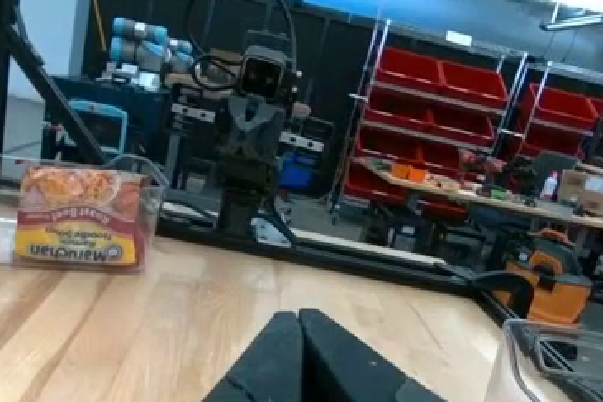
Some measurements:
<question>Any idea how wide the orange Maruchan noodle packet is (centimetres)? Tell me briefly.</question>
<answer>My estimate is 12.9 centimetres.</answer>
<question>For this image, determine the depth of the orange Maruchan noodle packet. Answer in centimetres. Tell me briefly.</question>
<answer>Approximately 55.4 centimetres.</answer>
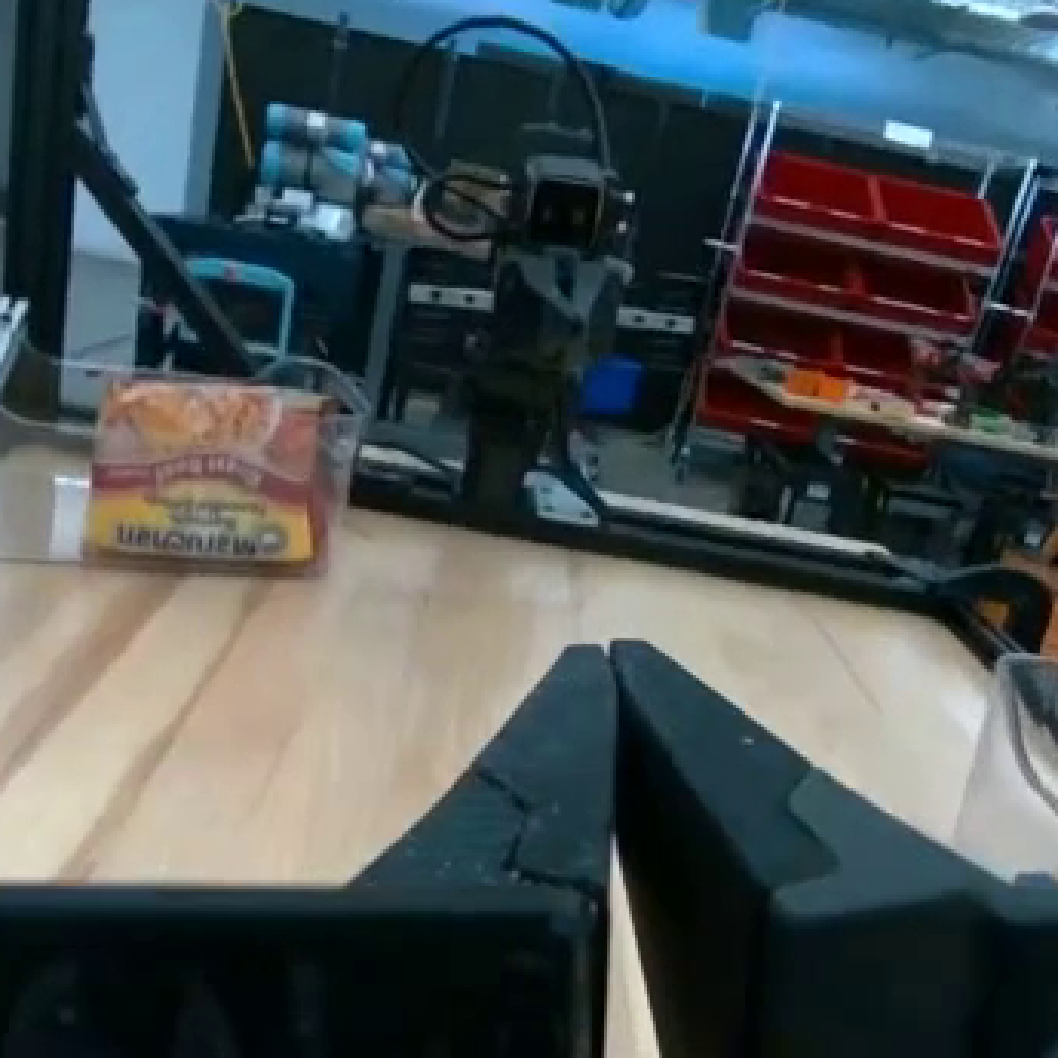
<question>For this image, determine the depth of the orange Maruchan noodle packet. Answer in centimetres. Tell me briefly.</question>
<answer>Approximately 55.4 centimetres.</answer>
